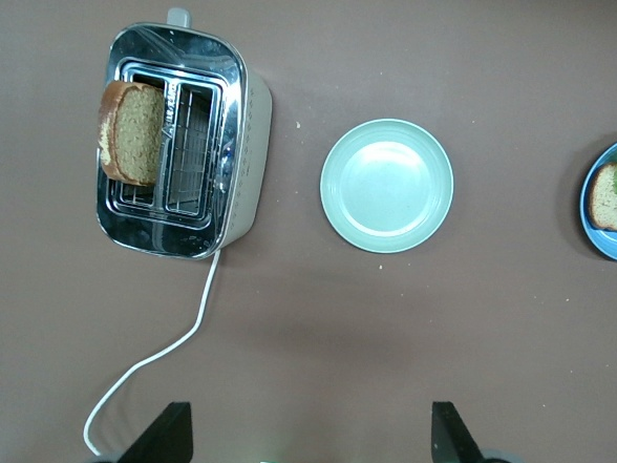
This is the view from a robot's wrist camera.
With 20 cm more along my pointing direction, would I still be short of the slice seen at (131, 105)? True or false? True.
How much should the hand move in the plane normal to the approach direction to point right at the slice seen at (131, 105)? Left 20 cm; up 19 cm.
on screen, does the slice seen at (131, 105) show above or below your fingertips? Above.
